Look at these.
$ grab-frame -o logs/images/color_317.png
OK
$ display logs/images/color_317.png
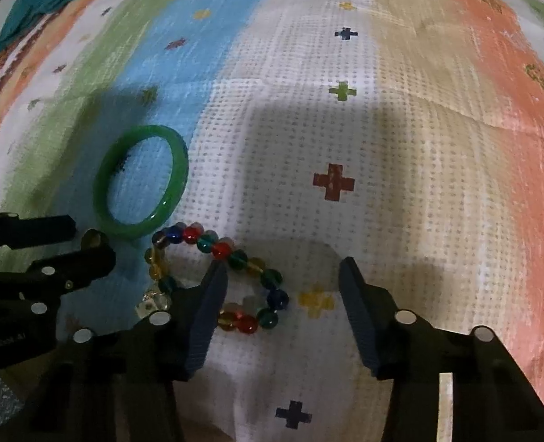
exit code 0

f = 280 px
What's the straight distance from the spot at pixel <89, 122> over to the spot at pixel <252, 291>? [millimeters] 191
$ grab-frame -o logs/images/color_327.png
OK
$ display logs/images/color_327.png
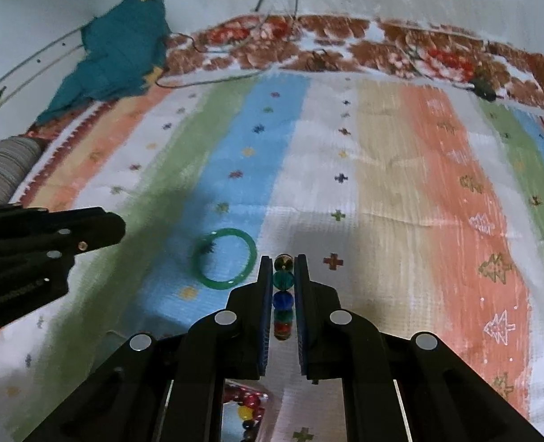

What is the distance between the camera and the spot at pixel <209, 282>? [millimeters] 277
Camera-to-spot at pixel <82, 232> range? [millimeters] 122
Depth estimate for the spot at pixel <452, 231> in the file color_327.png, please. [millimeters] 265
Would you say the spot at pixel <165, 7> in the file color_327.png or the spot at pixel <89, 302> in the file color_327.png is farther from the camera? spot at pixel <165, 7> in the file color_327.png
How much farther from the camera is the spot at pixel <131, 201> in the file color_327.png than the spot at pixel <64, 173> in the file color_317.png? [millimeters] 196
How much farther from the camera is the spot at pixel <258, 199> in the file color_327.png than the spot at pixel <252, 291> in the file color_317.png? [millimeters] 213
